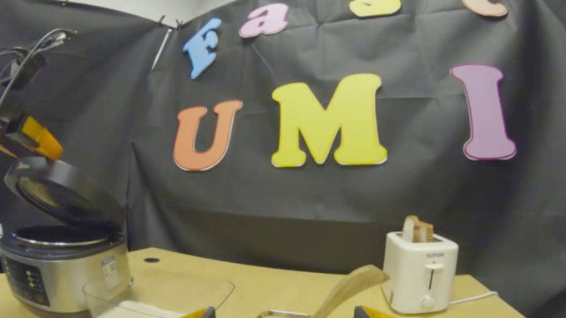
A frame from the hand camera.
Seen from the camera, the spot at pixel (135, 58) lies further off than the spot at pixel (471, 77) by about 771 millimeters.
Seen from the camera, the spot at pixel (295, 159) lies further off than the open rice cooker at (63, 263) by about 539 millimeters.
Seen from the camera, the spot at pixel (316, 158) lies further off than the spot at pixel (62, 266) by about 504 millimeters.
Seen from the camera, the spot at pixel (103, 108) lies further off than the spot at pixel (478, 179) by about 624 millimeters.
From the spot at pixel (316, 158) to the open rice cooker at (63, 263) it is 685 millimeters.
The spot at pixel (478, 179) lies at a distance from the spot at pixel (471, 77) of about 319 millimeters.
